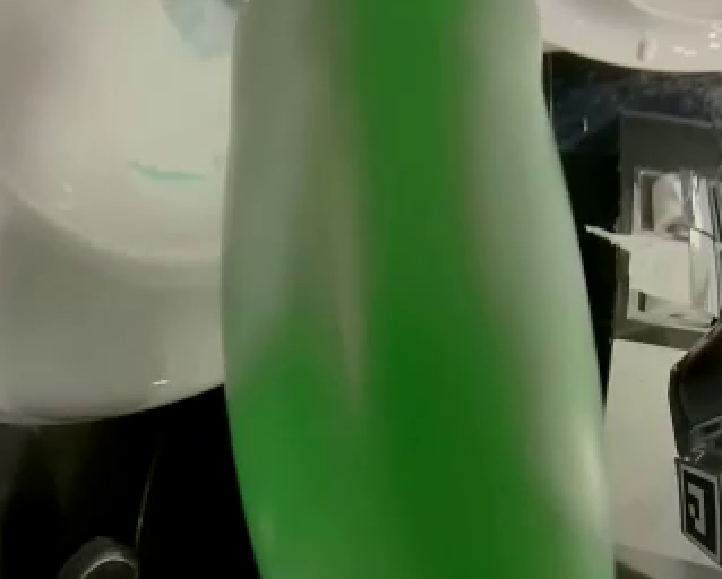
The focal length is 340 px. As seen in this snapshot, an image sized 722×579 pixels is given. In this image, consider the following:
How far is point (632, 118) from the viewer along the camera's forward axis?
1.765 feet

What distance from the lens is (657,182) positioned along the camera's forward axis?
0.429m

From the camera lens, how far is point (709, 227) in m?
0.347

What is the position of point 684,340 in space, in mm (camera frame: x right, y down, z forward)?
(396, 44, 294)

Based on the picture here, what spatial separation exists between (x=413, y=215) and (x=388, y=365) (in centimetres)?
2.1

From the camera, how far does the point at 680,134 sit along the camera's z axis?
0.470m

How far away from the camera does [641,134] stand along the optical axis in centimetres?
50.6

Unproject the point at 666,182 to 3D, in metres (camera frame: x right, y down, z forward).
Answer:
(0.475, -0.213, 0.415)

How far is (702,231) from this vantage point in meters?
0.340

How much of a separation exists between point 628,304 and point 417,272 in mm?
449

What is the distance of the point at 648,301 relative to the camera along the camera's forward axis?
12.96 inches

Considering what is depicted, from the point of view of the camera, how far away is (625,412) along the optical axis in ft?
0.953

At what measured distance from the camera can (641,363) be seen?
309mm

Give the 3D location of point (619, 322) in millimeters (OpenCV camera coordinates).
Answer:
(323, 29, 349)

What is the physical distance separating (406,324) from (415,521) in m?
0.027
